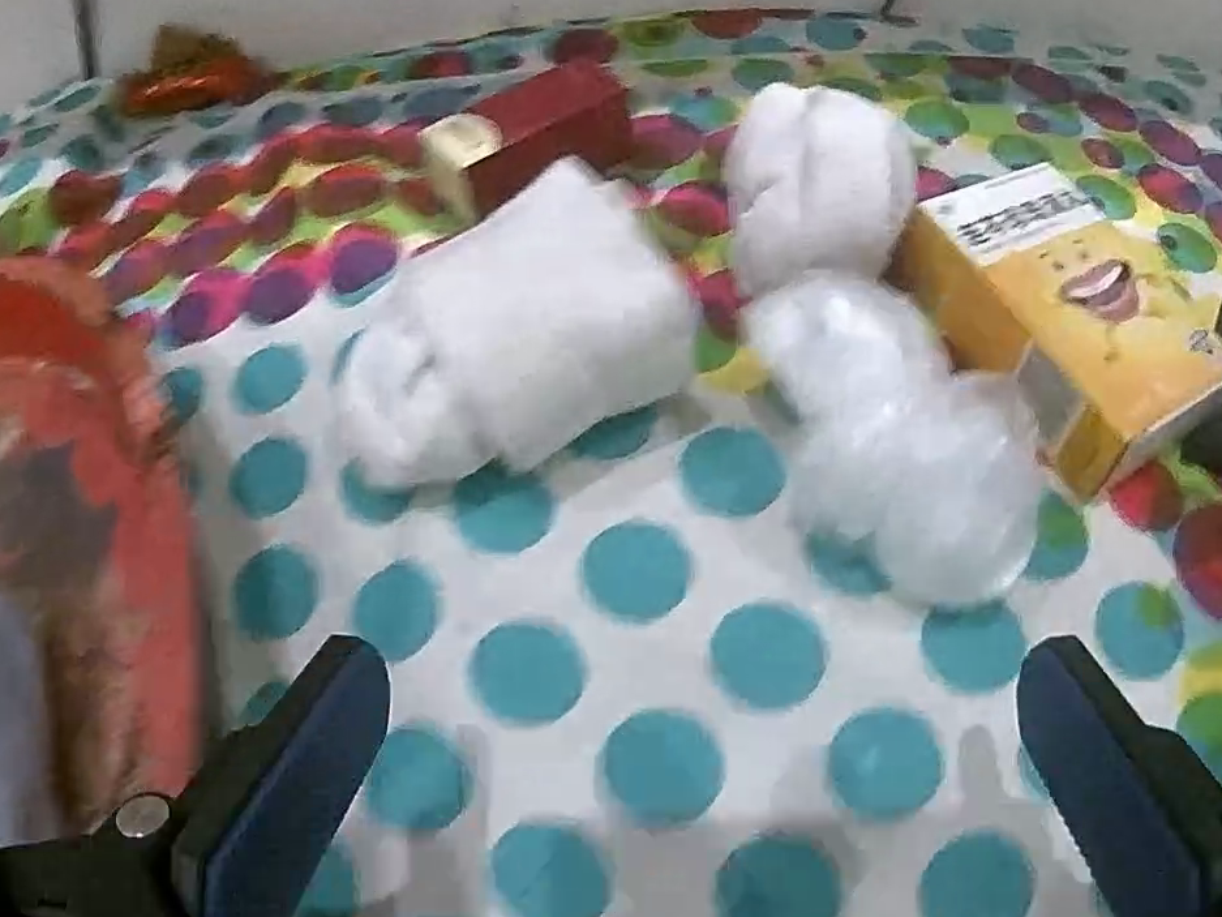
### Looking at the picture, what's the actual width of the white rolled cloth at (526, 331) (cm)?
5.4 centimeters

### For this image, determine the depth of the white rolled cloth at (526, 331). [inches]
6.3 inches

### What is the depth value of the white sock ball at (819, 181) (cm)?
19.3 centimeters

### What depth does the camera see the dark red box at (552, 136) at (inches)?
9.2 inches

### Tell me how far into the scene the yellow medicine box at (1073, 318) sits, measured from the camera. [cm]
18.2 centimeters

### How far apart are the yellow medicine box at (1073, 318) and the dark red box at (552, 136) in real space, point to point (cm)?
15.9 centimeters

